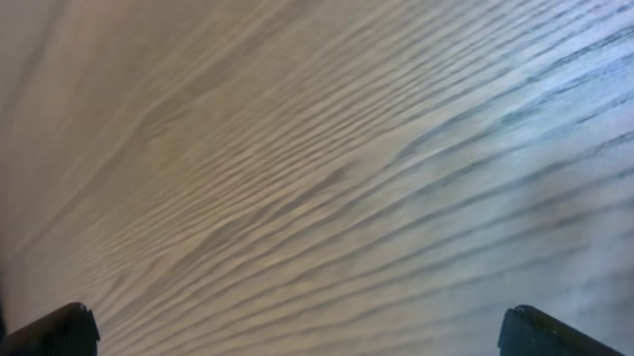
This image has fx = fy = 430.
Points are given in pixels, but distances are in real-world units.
The spot at pixel (86, 115) and the spot at pixel (87, 88): distance? Use a full sentence.
The estimated distance from the spot at pixel (87, 88) to the spot at pixel (86, 115) is 2.5 centimeters.
The spot at pixel (40, 148) and the spot at pixel (475, 223): distance? Use a full sentence.
The estimated distance from the spot at pixel (475, 223) to the spot at pixel (40, 148) is 46.1 centimeters.
The spot at pixel (519, 235) and the spot at pixel (467, 131): distance? Use a full sentence.
The estimated distance from the spot at pixel (467, 131) to the spot at pixel (519, 235) is 4.5 centimeters.
Which of these two is further from the camera: the spot at pixel (467, 131), the spot at pixel (86, 115)? Use a full sentence.
Looking at the spot at pixel (467, 131) and the spot at pixel (86, 115), the one further back is the spot at pixel (86, 115).
How much farther off is the spot at pixel (40, 148) than the spot at pixel (519, 235)? Use a full sentence.
The spot at pixel (40, 148) is more remote from the camera than the spot at pixel (519, 235) by 28.7 centimeters.
Is the spot at pixel (455, 50) more in the foreground than the spot at pixel (87, 88)? Return a boolean.
true
the depth at the spot at pixel (475, 223)? Use a full sentence.
Measured from the camera, the spot at pixel (475, 223) is 17.8 centimeters away.
